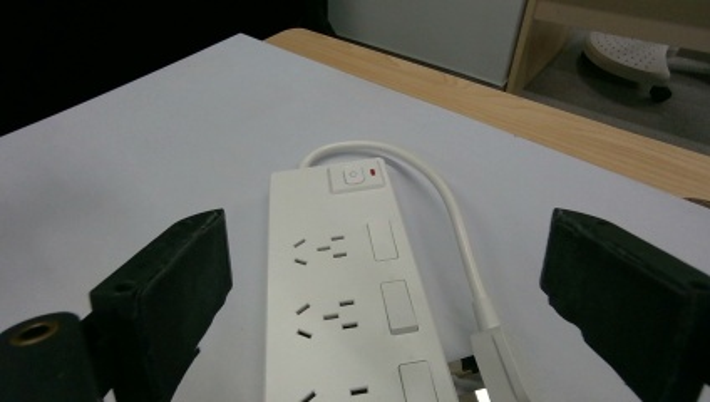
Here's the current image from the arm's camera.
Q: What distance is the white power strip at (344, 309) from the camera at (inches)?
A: 7.5 in
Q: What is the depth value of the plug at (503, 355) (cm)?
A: 15.8 cm
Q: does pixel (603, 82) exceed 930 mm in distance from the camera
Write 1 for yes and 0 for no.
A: 1
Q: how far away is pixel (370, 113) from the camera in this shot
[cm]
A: 35.6 cm
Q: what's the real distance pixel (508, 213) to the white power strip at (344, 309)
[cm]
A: 14.2 cm
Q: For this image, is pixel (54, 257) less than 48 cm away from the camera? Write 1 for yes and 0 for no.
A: 1
